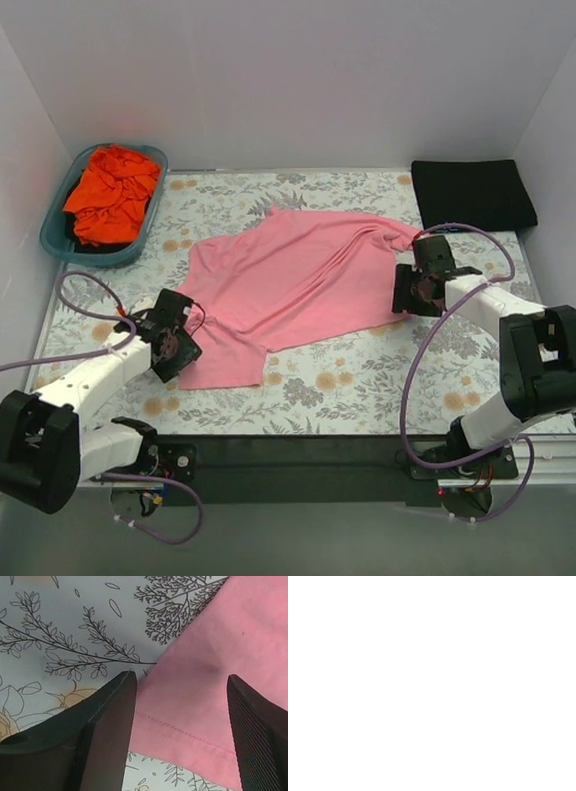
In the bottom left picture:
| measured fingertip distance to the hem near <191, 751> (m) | 0.05 |
